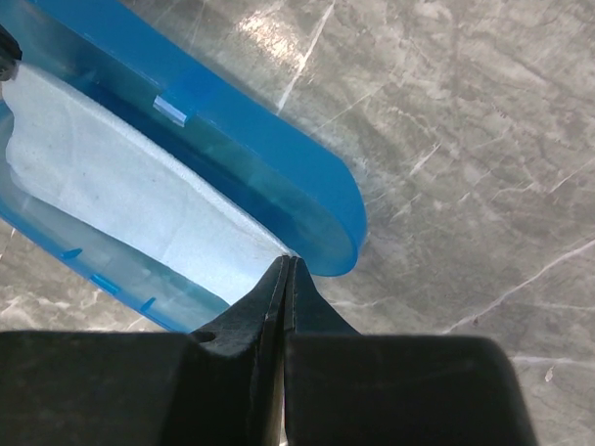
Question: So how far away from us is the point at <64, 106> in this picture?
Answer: 5.9 inches.

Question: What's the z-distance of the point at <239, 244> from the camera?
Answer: 6.3 inches.

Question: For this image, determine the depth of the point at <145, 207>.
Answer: 6.7 inches.

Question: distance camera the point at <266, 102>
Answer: 6.5 inches.

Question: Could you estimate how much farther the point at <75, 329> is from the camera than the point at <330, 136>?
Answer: 1.9 inches.

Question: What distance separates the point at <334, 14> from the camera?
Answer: 6.0 inches.

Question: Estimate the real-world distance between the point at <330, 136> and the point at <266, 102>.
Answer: 1.2 inches.

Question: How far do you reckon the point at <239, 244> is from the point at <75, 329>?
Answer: 4.8 inches.

